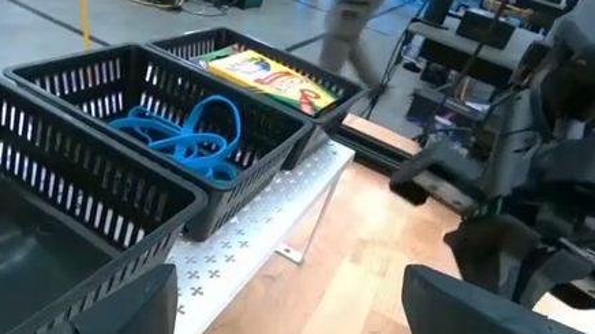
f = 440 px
Question: Locate a crayon box with one point.
Answer: (x=262, y=78)

Question: From the camera, how far is the spot at pixel (x=330, y=123) in centimetres? Reply in plain English.
Answer: Looks like 35 cm.

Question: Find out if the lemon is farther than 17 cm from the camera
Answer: I'd need a view that shows the lemon, and this one doesn't.

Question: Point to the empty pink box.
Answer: This image doesn't seem to have an empty pink box in it.

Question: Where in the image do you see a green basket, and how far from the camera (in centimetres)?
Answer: I don't see the green basket anywhere in the frame.

